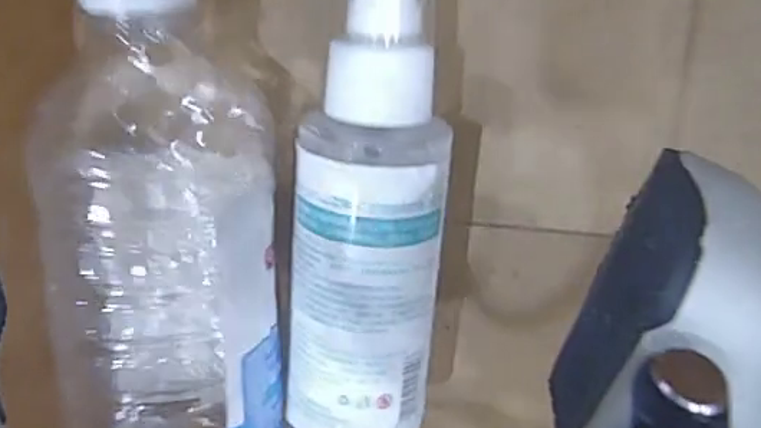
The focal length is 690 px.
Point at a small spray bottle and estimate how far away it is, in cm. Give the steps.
Pixel: (376, 148)
Opposite edges: (296, 187), (444, 202)
Size in pixels = √((444 − 296)² + (202 − 187)²) = 149 px
Actual size ≈ 3.6 cm
Depth = focal length × actual size / size in pixels = 690 × 3.6 / 149 = 16.7 cm
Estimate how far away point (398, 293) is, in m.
0.17
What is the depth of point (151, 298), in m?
0.18
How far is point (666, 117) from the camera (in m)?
0.16
